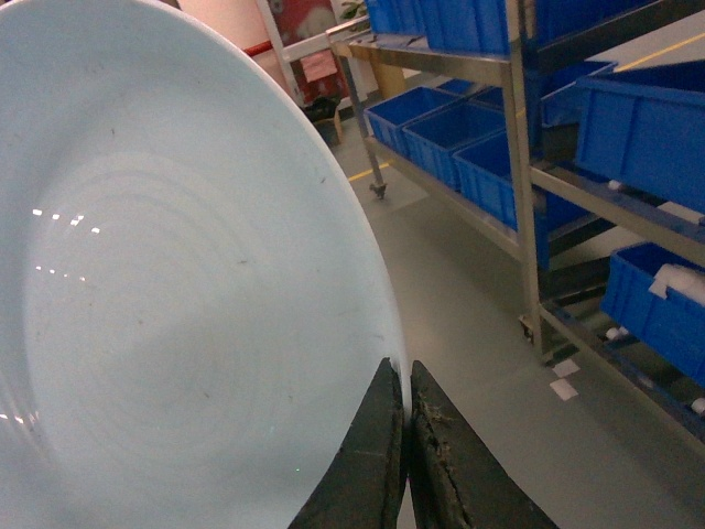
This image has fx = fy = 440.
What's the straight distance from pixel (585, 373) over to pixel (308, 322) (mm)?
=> My estimate is 1408 millimetres.
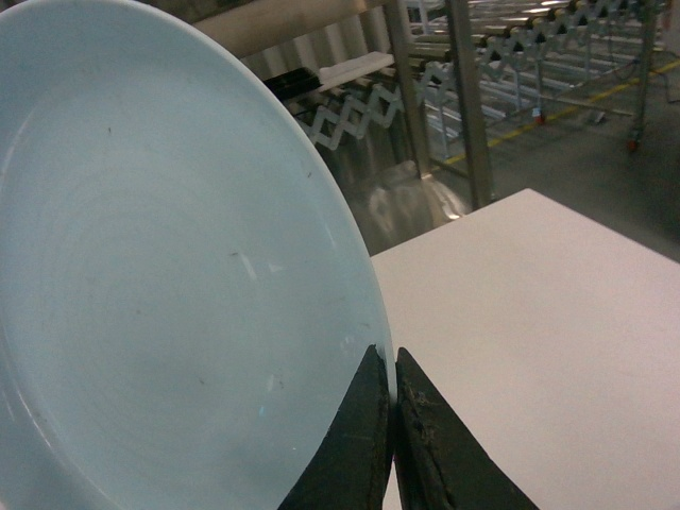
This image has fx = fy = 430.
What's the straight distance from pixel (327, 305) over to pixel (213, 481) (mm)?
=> My estimate is 76 millimetres.
